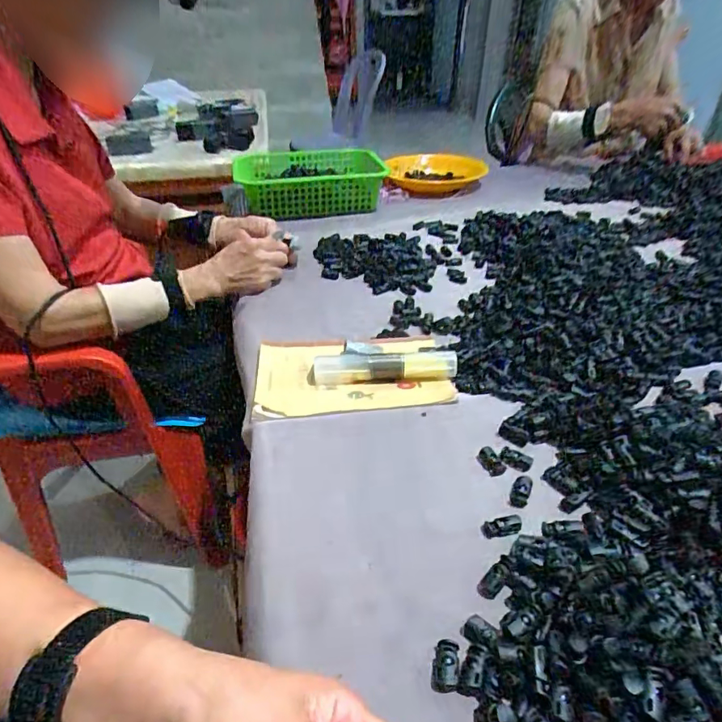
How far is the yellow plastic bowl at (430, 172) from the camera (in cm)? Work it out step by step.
Edge pixels: (387, 175), (486, 175)
Physical span ≈ 22.3 cm
Apparent span = 486 − 387 = 99 px
Focal length ≈ 490 px
Distance = focal length × physical span ÷ apparent span = 490 × 22.3 ÷ 99 = 110.4 cm
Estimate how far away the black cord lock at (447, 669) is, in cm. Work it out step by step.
Edge pixels: (448, 639), (443, 693)
Physical span ≈ 3.3 cm
Apparent span = √((448 − 443)² + (693 − 639)²) = 54 px
Distance = focal length × physical span ÷ apparent span = 490 × 3.3 ÷ 54 = 29.9 cm
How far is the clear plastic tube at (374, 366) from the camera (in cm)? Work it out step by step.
Edge pixels: (310, 370), (457, 364)
Physical span ≈ 15.9 cm
Apparent span = √((457 − 310)² + (370 − 364)²) = 147 px
Distance = focal length × physical span ÷ apparent span = 490 × 15.9 ÷ 147 = 53.0 cm
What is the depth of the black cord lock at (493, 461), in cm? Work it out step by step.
Edge pixels: (480, 449), (503, 474)
Physical span ≈ 2.9 cm
Apparent span = √((503 − 480)² + (474 − 449)²) = 34 px
Distance = focal length × physical span ÷ apparent span = 490 × 2.9 ÷ 34 = 41.8 cm
